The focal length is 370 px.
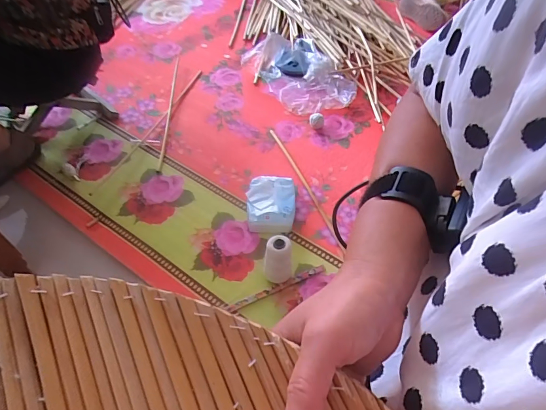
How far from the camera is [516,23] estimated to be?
0.192 meters

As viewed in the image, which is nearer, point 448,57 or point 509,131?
point 509,131

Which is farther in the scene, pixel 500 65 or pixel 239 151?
pixel 239 151

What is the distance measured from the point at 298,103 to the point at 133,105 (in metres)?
0.501

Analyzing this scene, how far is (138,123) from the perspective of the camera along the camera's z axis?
108.2 centimetres

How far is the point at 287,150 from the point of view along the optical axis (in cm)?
102.9

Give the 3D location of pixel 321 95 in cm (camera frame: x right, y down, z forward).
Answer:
(14.7, -33.1, 112.8)

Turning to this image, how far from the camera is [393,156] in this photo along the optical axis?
0.313 meters

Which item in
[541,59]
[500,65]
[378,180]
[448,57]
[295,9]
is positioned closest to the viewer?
[541,59]

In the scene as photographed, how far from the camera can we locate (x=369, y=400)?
0.692ft

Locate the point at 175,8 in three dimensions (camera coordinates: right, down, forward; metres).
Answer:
(-0.386, -0.779, 1.484)

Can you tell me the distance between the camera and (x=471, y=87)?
0.226 metres

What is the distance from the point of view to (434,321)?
0.218m

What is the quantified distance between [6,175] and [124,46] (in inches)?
25.43

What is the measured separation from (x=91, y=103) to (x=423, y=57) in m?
0.988

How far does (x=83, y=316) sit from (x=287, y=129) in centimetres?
92.4

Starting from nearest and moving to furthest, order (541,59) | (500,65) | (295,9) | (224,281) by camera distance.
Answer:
(541,59)
(500,65)
(224,281)
(295,9)

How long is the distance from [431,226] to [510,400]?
14.0 centimetres

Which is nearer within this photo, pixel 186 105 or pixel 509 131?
pixel 509 131

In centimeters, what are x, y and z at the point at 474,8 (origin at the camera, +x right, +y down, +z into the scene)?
(13.2, -12.9, 24.4)

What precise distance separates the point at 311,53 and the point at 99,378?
3.781ft

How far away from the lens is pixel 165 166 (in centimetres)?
97.6

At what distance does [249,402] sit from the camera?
20.1 cm
